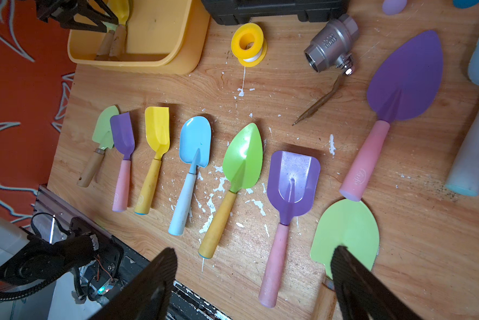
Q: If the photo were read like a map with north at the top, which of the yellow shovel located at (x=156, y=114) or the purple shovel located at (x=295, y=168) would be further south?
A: The purple shovel
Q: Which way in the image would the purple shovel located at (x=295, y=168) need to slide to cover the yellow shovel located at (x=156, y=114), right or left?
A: Left
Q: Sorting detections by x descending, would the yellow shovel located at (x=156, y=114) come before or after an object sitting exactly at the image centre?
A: After
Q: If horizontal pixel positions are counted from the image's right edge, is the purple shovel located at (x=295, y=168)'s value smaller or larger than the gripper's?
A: Smaller
